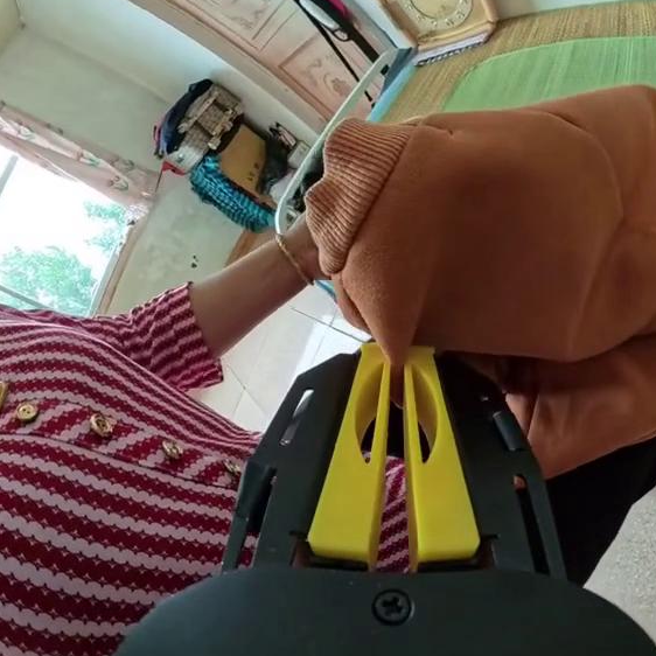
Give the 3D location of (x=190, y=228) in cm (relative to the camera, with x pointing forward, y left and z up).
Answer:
(227.0, 102.1, 73.5)

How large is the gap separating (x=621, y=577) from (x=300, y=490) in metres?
0.744

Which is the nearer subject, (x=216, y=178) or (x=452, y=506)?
(x=452, y=506)

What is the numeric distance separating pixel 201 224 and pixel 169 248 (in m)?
0.284

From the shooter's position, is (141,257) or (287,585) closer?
(287,585)

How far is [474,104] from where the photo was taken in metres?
0.484

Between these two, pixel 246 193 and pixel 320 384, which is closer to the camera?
pixel 320 384

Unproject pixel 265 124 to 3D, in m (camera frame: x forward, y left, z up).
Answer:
(1.829, 0.428, 1.266)

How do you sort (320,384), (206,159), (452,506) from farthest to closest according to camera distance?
(206,159) → (320,384) → (452,506)

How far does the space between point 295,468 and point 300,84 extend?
1.936 meters

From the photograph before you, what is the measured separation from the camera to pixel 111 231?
2037mm

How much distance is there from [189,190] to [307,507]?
2.586 m

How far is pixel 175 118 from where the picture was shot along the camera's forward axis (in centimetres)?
145.3

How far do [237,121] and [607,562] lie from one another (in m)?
2.445

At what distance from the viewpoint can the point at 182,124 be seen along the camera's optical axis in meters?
1.481

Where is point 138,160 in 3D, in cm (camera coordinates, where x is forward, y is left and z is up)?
(194.6, 135.7, 117.0)

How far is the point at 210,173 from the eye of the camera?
5.963 feet

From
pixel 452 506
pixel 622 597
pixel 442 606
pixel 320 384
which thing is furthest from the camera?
pixel 622 597

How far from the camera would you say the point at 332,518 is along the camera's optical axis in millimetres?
62

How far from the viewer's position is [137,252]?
2.109 meters

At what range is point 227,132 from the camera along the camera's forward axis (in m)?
1.714

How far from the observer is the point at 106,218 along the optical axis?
199.2 centimetres

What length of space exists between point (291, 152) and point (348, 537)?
6.876 feet
